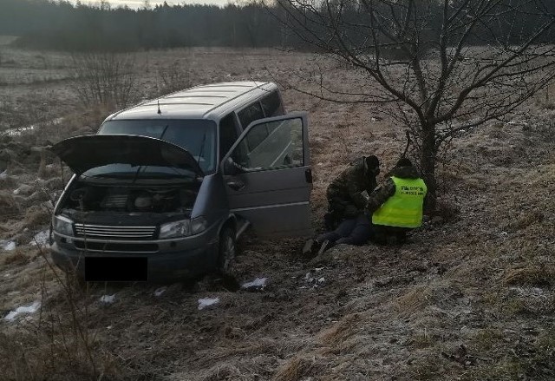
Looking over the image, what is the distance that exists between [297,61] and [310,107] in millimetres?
18017

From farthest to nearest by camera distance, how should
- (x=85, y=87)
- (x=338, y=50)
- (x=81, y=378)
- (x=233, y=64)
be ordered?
(x=233, y=64), (x=85, y=87), (x=338, y=50), (x=81, y=378)

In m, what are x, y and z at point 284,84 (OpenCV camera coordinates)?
(0.08, -1.38, 6.12)

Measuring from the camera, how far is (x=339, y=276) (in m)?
5.00

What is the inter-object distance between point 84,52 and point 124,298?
12.0 m

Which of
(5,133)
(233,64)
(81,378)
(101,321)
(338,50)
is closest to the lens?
(81,378)

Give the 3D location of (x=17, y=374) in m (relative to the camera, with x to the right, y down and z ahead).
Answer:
(-1.76, 1.25, 3.20)

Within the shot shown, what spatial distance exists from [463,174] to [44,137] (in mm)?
10467

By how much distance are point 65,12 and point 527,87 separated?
47.3 feet

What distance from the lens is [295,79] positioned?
24.2 m

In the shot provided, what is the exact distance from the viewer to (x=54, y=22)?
15516 millimetres

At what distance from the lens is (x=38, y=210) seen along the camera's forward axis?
25.8 feet

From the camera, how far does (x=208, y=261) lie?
4.95 metres

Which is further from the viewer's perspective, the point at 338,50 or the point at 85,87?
the point at 85,87

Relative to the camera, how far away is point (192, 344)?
4.04 metres

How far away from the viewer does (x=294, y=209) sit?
570 centimetres

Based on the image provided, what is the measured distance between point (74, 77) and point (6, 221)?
1149 cm

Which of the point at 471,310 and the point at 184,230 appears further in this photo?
the point at 184,230

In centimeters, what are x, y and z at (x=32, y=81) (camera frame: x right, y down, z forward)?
(-1221, -544, 2347)

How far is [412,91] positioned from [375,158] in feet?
3.07

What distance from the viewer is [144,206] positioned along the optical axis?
504cm

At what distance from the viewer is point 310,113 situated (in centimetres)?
1592

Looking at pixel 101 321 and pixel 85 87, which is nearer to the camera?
pixel 101 321
